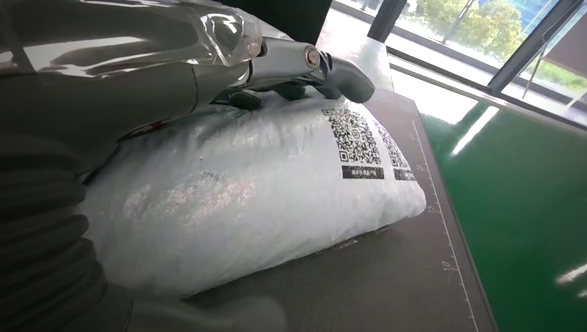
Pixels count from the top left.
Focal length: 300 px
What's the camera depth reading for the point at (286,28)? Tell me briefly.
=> Estimated at 26.3 cm.
